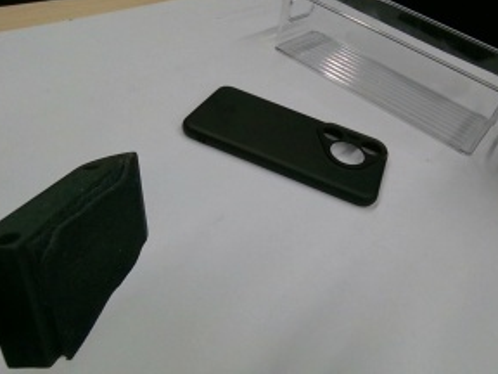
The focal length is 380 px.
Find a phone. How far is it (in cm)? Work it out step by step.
Pixel: (313, 151)
Edges: (198, 107), (380, 177)
Size in the image = √((380 - 198)² + (177 - 107)²) = 195 px
Actual size ≈ 16.0 cm
Depth = focal length · actual size / size in the image = 380 · 16.0 / 195 = 31.2 cm
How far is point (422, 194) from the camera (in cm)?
31.2
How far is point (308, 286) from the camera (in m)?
0.226
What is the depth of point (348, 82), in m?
0.423
